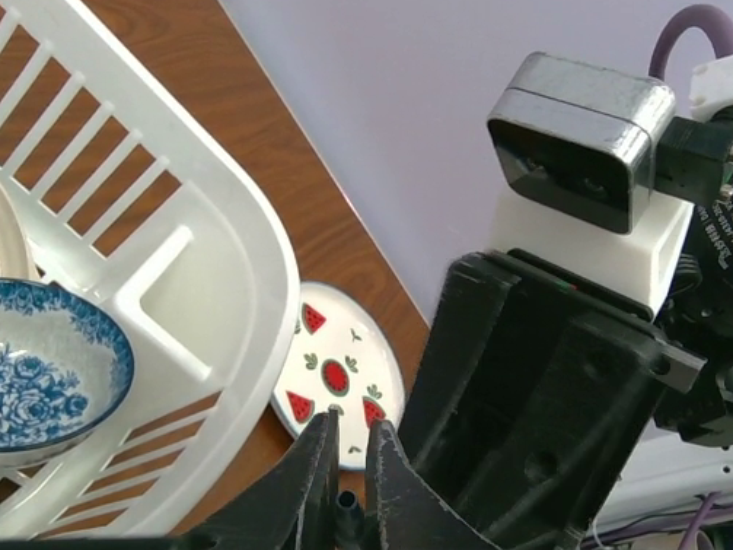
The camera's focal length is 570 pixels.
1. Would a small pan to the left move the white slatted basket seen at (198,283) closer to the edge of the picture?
No
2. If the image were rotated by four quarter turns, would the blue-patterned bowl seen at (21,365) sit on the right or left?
Left
